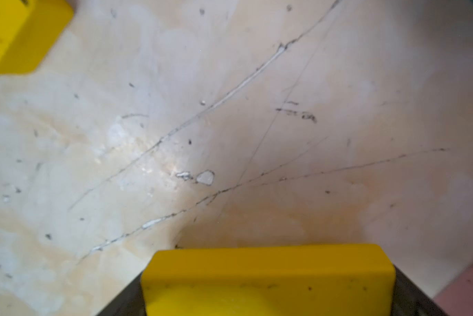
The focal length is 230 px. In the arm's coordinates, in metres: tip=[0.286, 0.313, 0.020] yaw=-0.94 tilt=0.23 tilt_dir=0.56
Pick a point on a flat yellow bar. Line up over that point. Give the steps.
Flat yellow bar: at (268, 306)
Where the gripper would land: (261, 284)
Offset right in the image ≈ 0.003 m
Offset up in the image ≈ 0.002 m
Image right, in the arm's axes = (cos(yaw), sin(yaw)) = (cos(-0.94), sin(-0.94)) = (0.590, -0.808)
Image up, in the arm's axes = (-sin(yaw), cos(yaw)) = (0.808, 0.590)
Move = offset right × image right + offset up × image up = 0.003 × (0.590, -0.808) + 0.002 × (0.808, 0.590) = (0.003, -0.001) m
Goal = tip + move = (0.286, 0.313) + (0.003, -0.001) = (0.289, 0.312) m
Distance to move = √(0.003² + (-0.001)²) = 0.003 m
Lined up before moving (within 0.02 m)? 0.003 < 0.02, so yes
